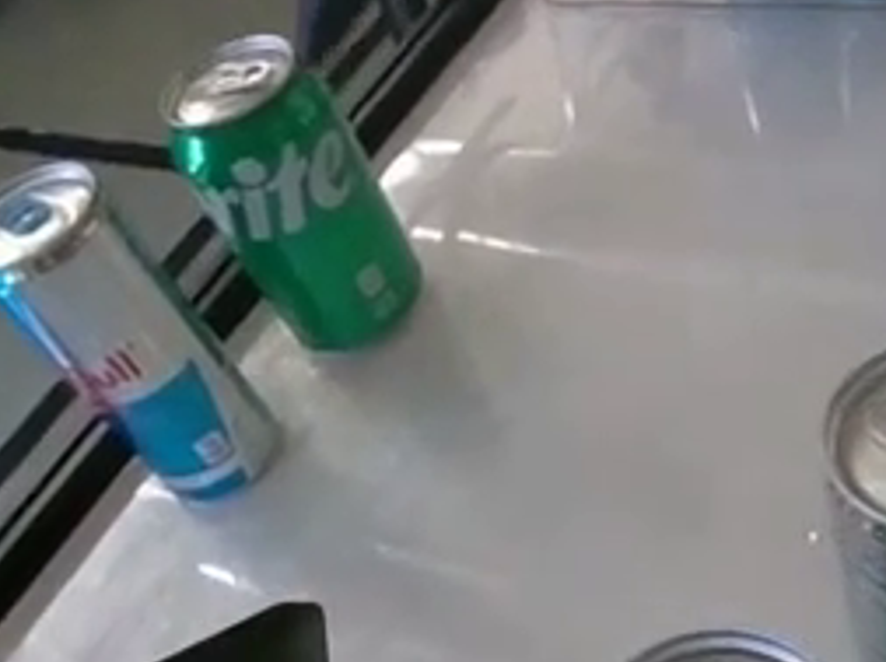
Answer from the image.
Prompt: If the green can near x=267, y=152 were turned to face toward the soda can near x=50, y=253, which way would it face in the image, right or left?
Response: left

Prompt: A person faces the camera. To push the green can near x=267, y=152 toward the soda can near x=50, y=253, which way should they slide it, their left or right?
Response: right

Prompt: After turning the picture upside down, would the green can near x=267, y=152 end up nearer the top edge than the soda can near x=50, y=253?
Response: no

